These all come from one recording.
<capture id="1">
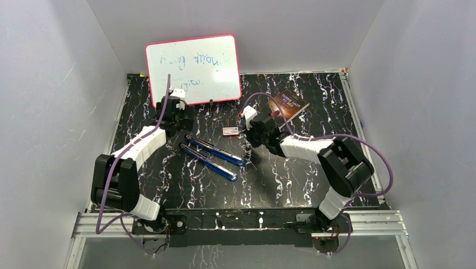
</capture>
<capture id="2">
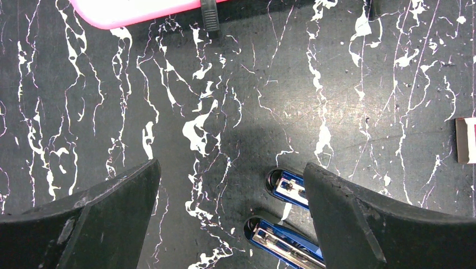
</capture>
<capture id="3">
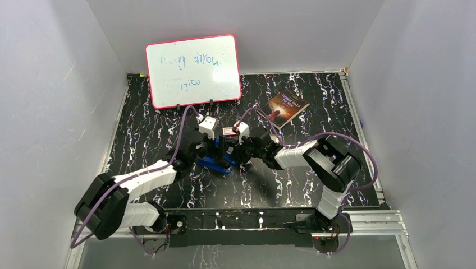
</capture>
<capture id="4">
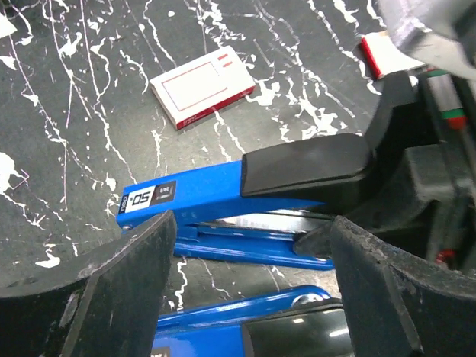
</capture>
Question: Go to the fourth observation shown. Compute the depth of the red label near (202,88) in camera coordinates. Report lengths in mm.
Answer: 247 millimetres from the camera.

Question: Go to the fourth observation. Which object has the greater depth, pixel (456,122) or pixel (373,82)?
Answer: Pixel (373,82) is the more distant one.

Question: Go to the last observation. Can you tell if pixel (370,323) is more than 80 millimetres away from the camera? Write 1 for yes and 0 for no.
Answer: 1

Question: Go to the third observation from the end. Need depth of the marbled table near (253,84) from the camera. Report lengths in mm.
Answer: 238 millimetres.

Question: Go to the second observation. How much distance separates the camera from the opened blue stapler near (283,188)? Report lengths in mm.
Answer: It's roughly 210 millimetres from the lens.

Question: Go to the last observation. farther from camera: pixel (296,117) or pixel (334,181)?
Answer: Probably pixel (296,117).

